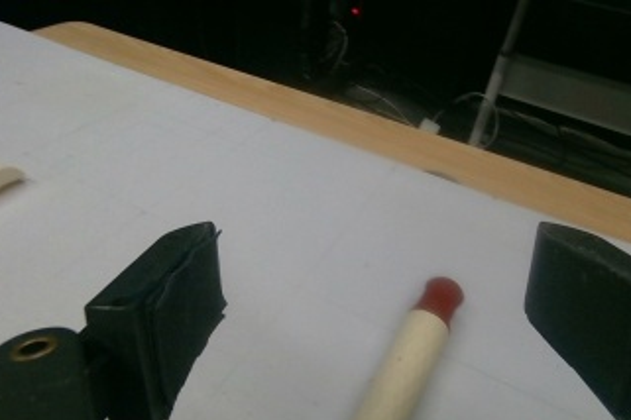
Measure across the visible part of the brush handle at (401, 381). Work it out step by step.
Physical size ≈ 2.3 cm
Edge pixels: (378, 369), (424, 393)
Size in the image = √((424 - 378)² + (393 - 369)²) = 52 px
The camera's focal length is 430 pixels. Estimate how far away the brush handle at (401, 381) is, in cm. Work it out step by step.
Depth = focal length × physical size / size in the image = 430 × 2.3 / 52 = 19.0 cm
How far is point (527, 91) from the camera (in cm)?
146.6
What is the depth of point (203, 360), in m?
0.208
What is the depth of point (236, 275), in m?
0.248
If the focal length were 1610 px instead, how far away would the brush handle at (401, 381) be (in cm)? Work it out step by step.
Depth = focal length × physical size / size in the image = 1610 × 2.3 / 52 = 71.2 cm
